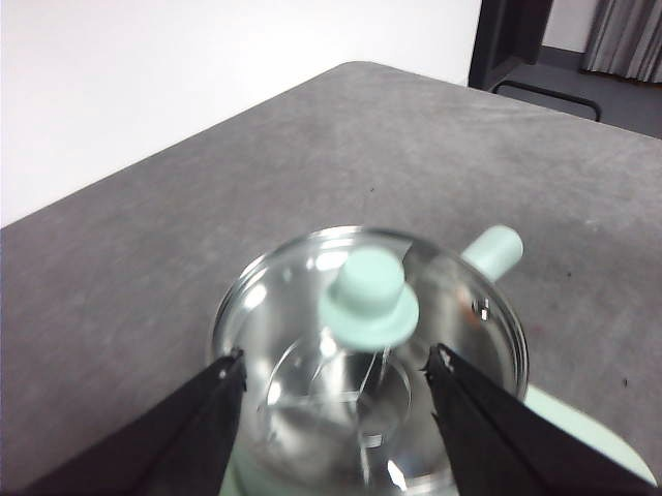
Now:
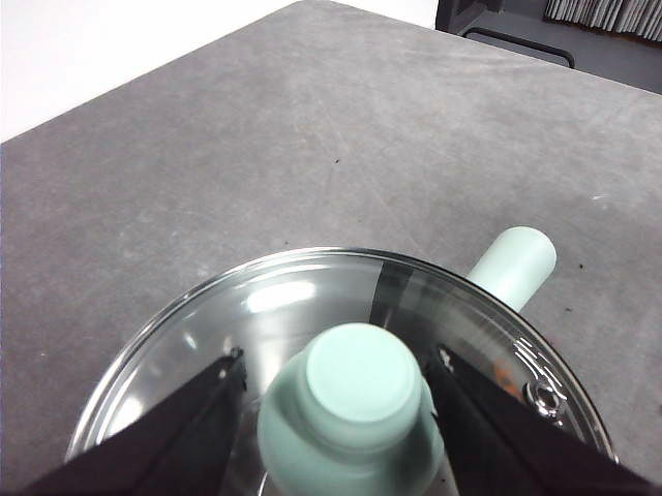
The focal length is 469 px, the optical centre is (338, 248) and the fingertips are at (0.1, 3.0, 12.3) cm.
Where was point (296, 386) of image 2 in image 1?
[339, 280]
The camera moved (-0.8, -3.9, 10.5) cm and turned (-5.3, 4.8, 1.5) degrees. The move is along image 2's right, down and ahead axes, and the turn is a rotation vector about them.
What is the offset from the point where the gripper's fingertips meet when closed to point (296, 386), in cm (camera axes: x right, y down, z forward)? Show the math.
Match in image 1: (339, 280)
Lens distortion: small
Corrected for the turn = (339, 280) rotated by (5.3, -4.8, -1.5) degrees = (300, 237)
Shift in y = 237 - 386 = -149 px
Pixels from centre = 237 - 248 = -11 px
Depth = (focal length * move down - pixels from centre * move ahead) / shift = (469 * (-3.9) - (-11) * 10.5) / (-149) = (-1829.1 - (-115.5)) / (-149) = -1713.6 / (-149) = 11.5 cm
Right of the camera = (x - centre x) * depth / focal length = (296 - 338) * 11.5 / 469 = -1.0 cm
Down from the camera = (y - centre y) * depth / focal length = (386 - 248) * 11.5 / 469 = 3.4 cm
Offset = (right, down, depth) - fingertips = (-1.0, 3.4, 11.5) - (0.1, 3.0, 12.3) = (-1.1, 0.4, -0.8) cm
Would closing now pinch that exact spot? yes
